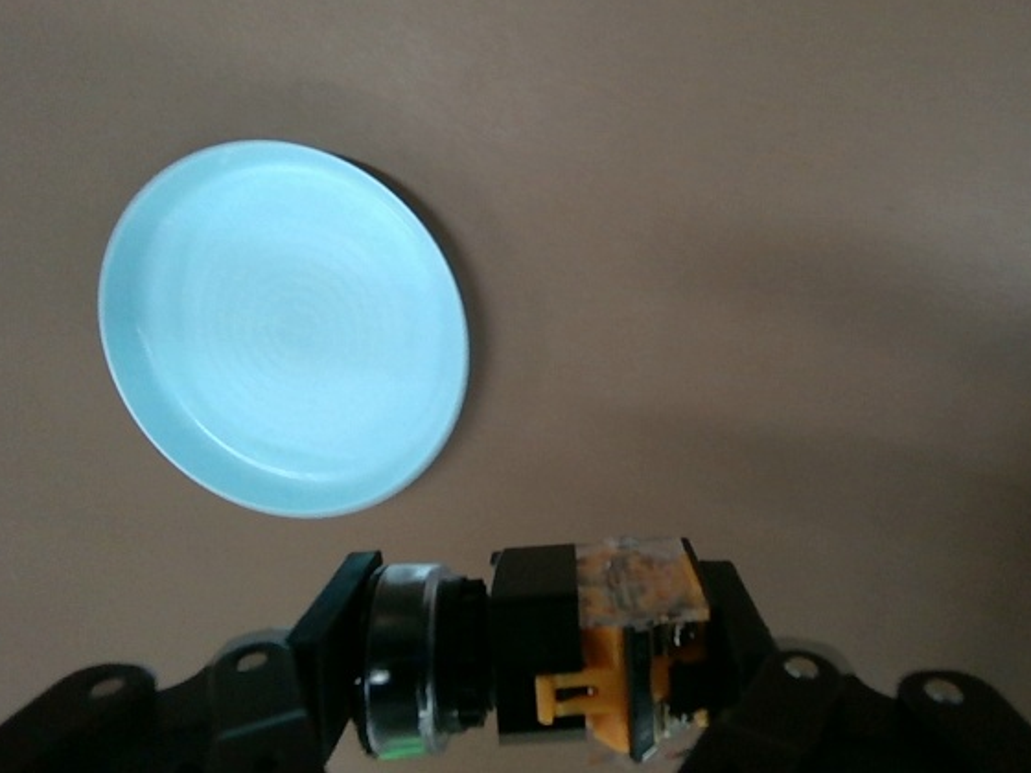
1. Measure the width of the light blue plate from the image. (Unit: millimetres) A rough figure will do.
Best guess: 185 millimeters.
